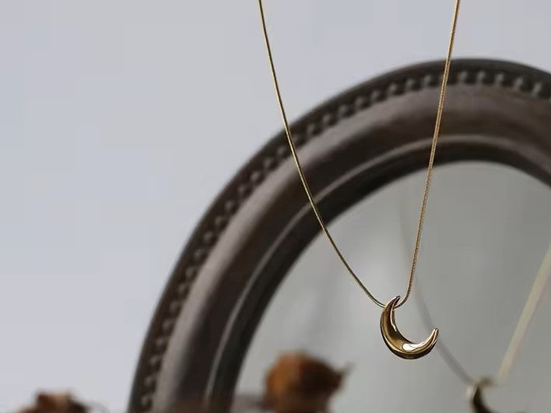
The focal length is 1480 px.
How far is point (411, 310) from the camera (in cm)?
39.9
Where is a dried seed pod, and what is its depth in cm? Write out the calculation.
Position in the image: (300, 388)
Edges: (264, 406), (342, 372)
Apparent size = √((342 − 264)² + (406 − 372)²) = 85 px
Physical size ≈ 1.5 cm
Depth = focal length × physical size / apparent size = 1480 × 1.5 / 85 = 26.1 cm
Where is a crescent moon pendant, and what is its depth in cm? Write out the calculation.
Position in the image: (400, 339)
Edges: (380, 316), (426, 355)
Apparent size = √((426 − 380)² + (355 − 316)²) = 60 px
Physical size ≈ 1.4 cm
Depth = focal length × physical size / apparent size = 1480 × 1.4 / 60 = 34.5 cm
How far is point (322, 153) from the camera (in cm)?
41.7
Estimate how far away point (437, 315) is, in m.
0.394
